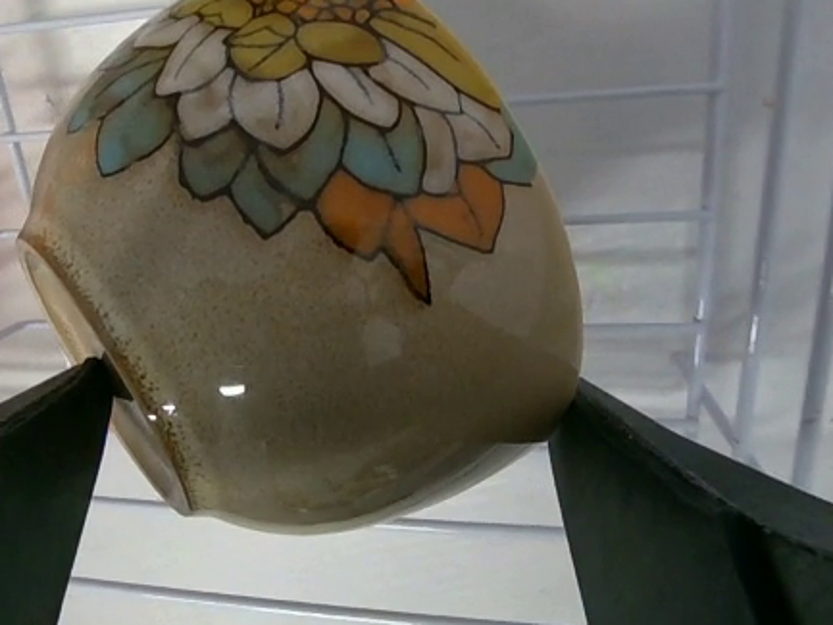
sensor-to-flowered beige bowl at (324, 349) distance (cm) ... 10
